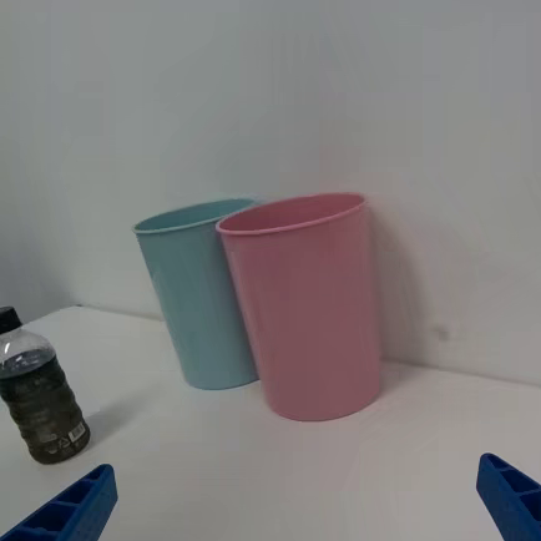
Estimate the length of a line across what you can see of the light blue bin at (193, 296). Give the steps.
Real span ~ 25.5 cm
Opposite edges: (196, 205), (196, 388)
Span in the image = 388 - 205 = 183 px
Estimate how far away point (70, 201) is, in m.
0.94
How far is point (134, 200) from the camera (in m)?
0.81
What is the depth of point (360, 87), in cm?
50.8
